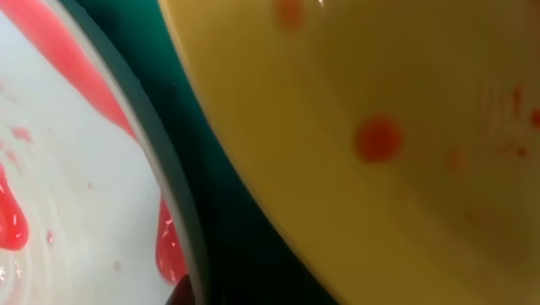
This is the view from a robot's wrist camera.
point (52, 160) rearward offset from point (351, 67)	0.026 metres
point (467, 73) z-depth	0.074 metres
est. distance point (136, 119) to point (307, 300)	0.053 metres
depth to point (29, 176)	0.107 metres
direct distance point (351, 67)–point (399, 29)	0.010 metres
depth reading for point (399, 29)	0.074 metres
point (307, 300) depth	0.094 metres
